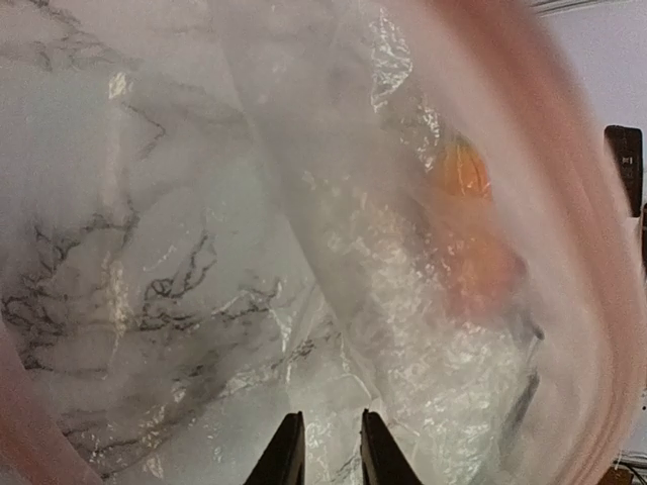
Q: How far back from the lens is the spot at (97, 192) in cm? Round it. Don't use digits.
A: eight centimetres
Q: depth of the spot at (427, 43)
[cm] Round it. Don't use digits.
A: twenty centimetres
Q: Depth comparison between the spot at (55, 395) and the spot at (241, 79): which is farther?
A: the spot at (241, 79)
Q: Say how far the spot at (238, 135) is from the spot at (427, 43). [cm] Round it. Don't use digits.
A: seventeen centimetres
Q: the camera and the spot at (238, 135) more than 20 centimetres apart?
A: no
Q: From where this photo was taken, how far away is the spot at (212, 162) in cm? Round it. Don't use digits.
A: ten centimetres
